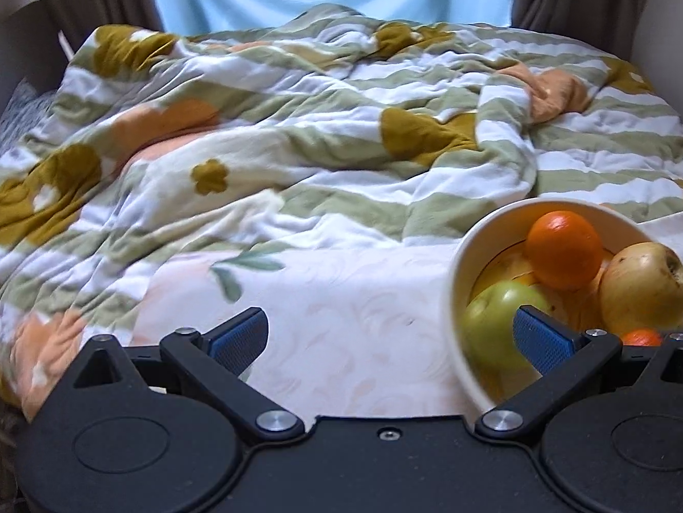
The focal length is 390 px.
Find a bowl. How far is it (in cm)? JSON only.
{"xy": [505, 227], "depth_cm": 27.3}
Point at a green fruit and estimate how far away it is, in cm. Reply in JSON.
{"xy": [487, 319], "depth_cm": 20.2}
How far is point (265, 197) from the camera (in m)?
0.582
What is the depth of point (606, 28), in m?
1.094
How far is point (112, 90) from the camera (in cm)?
69.5
